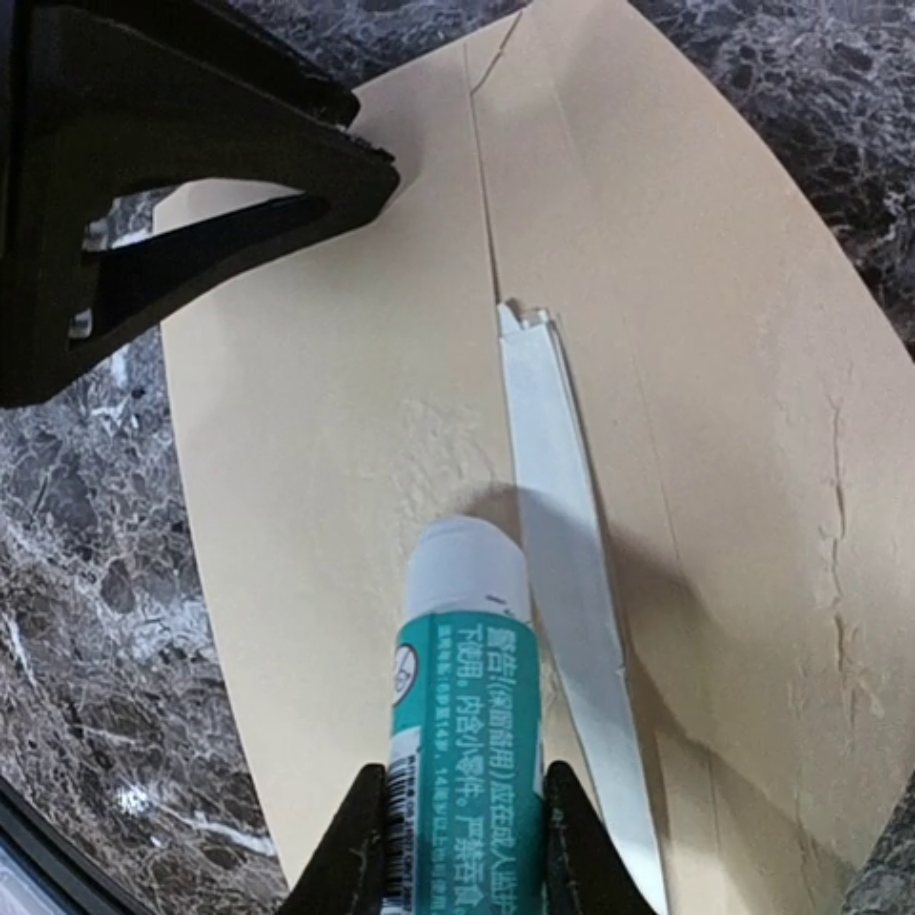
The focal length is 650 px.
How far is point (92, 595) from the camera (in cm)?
17.4
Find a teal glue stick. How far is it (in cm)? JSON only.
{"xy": [466, 776], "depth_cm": 7.9}
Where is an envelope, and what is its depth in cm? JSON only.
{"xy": [799, 528], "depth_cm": 10.0}
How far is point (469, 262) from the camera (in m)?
0.12
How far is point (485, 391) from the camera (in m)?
0.12
